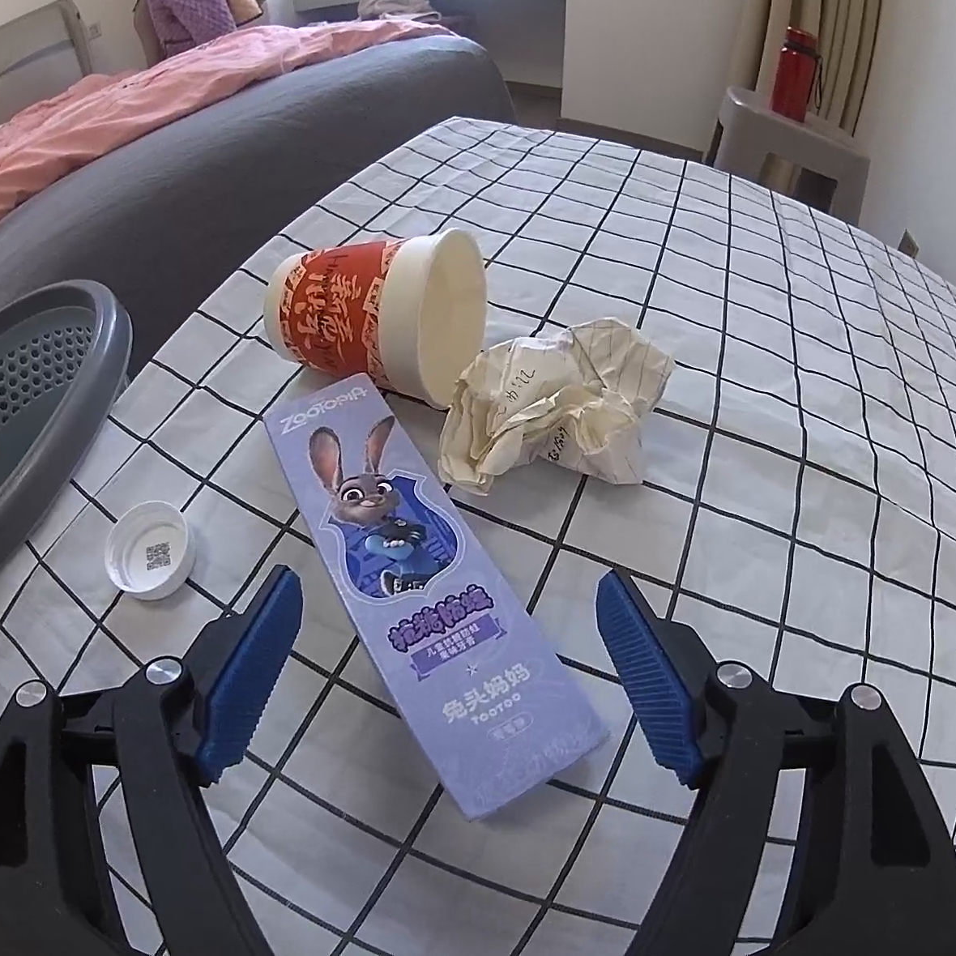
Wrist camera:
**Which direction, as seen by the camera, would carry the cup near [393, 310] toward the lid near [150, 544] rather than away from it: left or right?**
left

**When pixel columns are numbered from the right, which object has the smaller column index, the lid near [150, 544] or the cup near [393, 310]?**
the cup

